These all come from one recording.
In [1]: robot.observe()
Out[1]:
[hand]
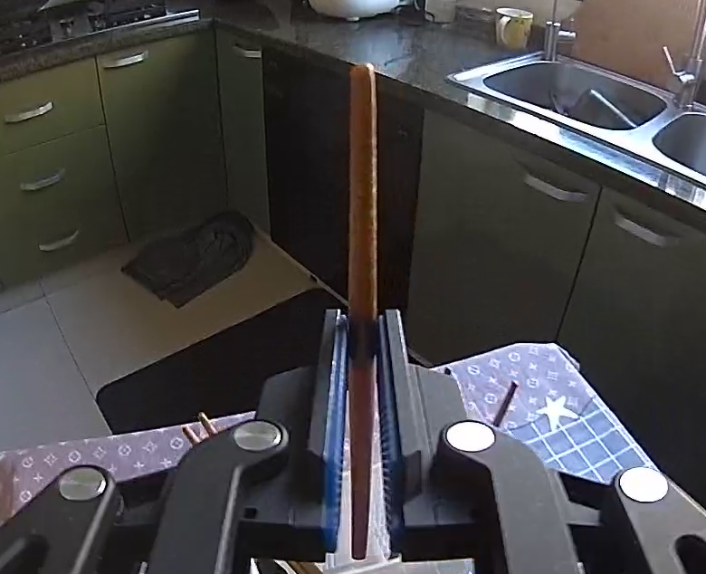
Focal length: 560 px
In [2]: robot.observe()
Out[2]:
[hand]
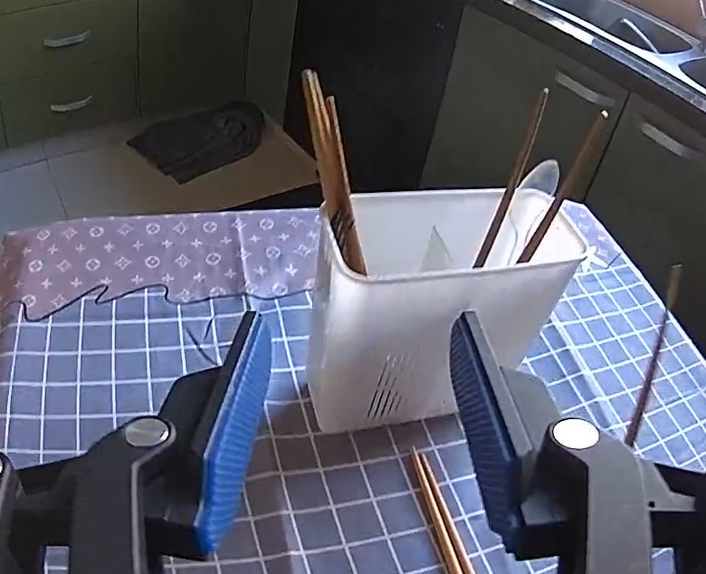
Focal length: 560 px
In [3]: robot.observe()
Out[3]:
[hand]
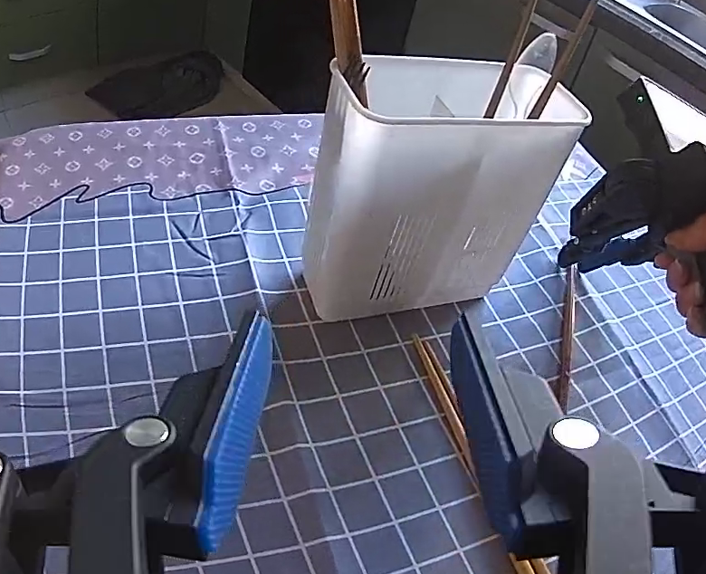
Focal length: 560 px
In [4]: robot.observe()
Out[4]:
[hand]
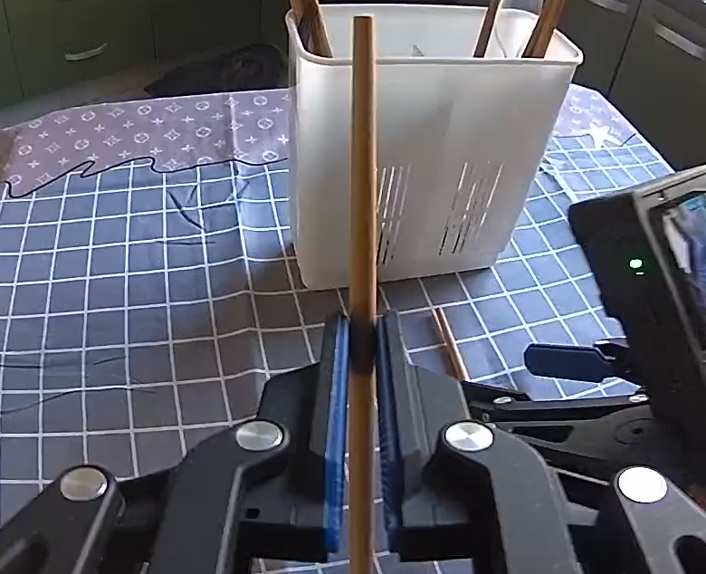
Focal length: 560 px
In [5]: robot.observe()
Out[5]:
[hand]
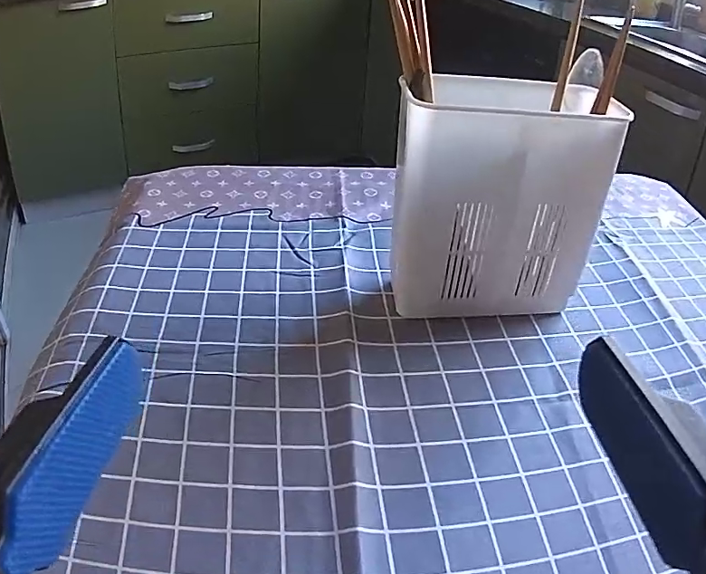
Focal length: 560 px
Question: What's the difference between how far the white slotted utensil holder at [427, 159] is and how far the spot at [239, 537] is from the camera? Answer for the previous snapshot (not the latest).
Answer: 7.9 inches.

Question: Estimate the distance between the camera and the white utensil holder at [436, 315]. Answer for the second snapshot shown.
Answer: 11.3 inches.

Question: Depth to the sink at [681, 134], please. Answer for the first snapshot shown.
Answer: 37.7 inches.

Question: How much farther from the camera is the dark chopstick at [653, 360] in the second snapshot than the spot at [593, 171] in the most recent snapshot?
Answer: 4.8 inches.

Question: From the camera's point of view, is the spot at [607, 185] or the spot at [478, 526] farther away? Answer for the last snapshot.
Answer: The spot at [607, 185].

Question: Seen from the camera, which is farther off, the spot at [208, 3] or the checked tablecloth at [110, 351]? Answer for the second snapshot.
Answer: The spot at [208, 3].

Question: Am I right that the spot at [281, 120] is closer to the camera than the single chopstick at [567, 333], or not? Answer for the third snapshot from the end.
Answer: No.

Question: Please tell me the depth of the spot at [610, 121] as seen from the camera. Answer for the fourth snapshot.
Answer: 20.0 inches.

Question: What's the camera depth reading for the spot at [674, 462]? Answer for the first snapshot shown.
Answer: 36.2 inches.

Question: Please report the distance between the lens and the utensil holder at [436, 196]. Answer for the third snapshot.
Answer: 11.4 inches.

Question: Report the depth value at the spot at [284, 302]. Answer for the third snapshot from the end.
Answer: 14.2 inches.

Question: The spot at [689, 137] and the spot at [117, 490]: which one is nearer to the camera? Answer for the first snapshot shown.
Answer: The spot at [117, 490].

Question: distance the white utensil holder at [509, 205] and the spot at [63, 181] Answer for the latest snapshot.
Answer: 68.0 inches.

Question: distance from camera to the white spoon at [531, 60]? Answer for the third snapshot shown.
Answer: 11.8 inches.

